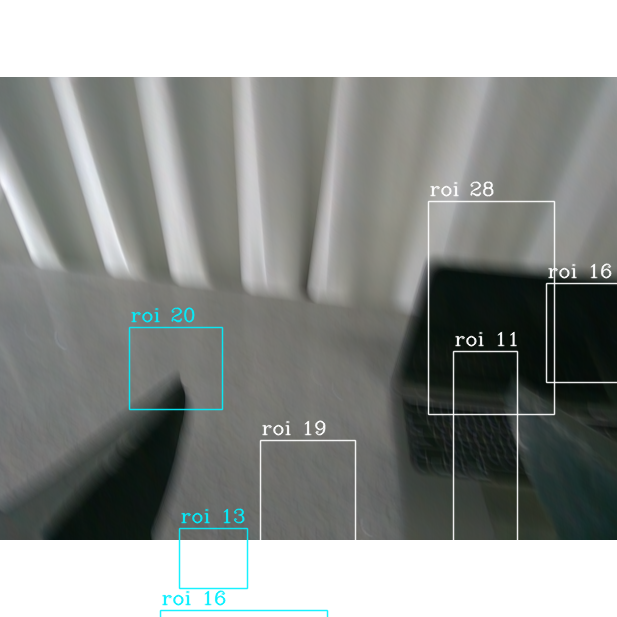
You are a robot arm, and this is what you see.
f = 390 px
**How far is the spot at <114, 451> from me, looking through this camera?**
0.071 metres.

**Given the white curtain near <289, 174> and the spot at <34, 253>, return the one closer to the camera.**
The white curtain near <289, 174>.

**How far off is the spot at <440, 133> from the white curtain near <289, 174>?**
0.230 metres.

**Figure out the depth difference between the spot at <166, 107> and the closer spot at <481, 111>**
0.078 metres.

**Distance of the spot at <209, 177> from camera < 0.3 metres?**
No.

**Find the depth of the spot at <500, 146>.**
0.523 metres.

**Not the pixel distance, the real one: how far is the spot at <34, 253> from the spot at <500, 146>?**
0.897 metres.

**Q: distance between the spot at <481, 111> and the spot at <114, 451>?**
0.573 metres.

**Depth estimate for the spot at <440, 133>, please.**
0.541 metres.

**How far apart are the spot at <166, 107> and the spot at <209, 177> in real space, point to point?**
0.123 metres.

